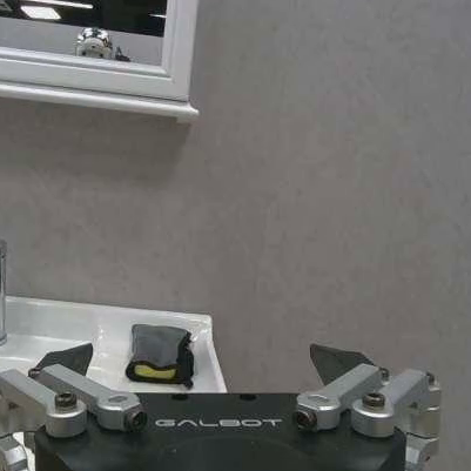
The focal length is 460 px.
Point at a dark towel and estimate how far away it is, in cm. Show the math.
Location: (159, 354)
Opposite edges: (131, 351), (193, 358)
Apparent span = √((193 - 131)² + (358 - 351)²) = 62 px
True span ≈ 10.5 cm
Depth = focal length × true span / apparent span = 460 × 10.5 / 62 = 77.9 cm
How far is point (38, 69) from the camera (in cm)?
71.5
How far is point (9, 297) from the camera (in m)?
0.884
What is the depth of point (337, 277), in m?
0.919
